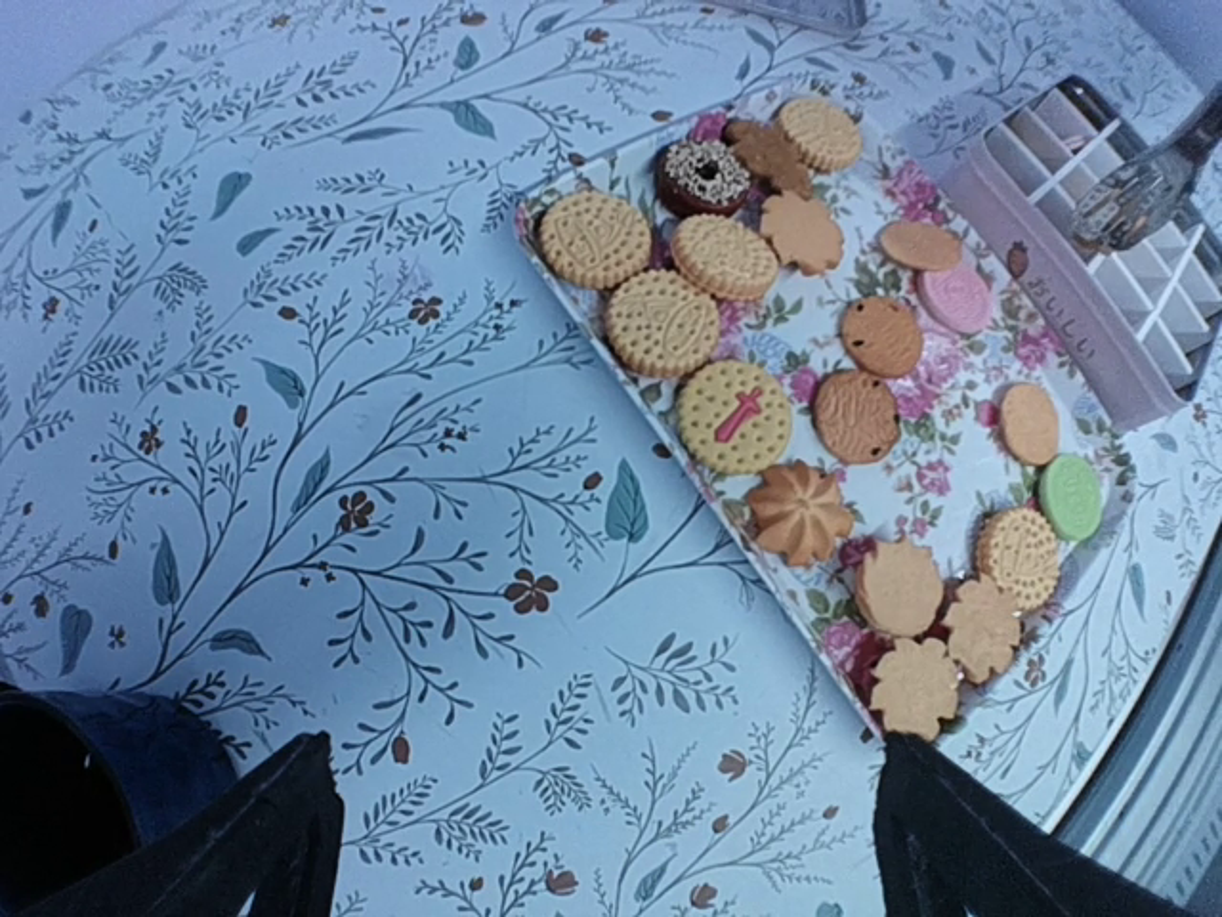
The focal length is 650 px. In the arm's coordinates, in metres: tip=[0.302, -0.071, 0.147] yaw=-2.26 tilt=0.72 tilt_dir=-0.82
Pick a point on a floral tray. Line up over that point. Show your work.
Floral tray: pixel (948, 472)
Going straight down, the gripper lands at: (566, 692)
Offset right in the image ≈ 0.171 m
Offset up in the image ≈ 0.087 m
Image right, in the arm's axes = (cos(yaw), sin(yaw)) = (cos(-2.26), sin(-2.26)) = (-0.636, -0.772)
Image up, in the arm's axes = (-sin(yaw), cos(yaw)) = (0.772, -0.636)
Move = offset right · image right + offset up · image up = 0.171 · (-0.636, -0.772) + 0.087 · (0.772, -0.636) = (-0.042, -0.187) m
Target = tip + move = (0.302, -0.071) + (-0.042, -0.187) = (0.260, -0.258) m
Distance to move = √((-0.042)² + (-0.187)²) = 0.192 m
Lined up before the move (within 0.02 m)? 0.192 ≥ 0.02, so no
